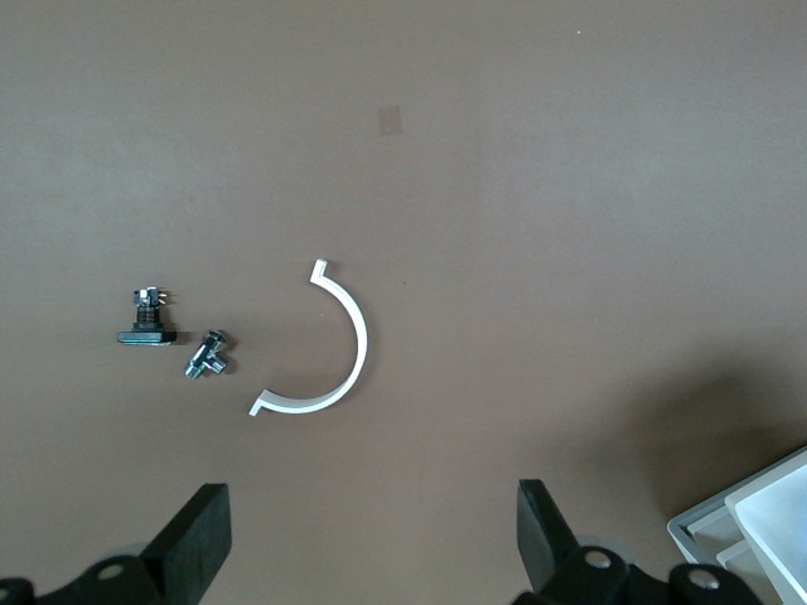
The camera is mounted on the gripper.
The gap from the gripper tips to the white clip at x=270, y=400 is around 421 mm.
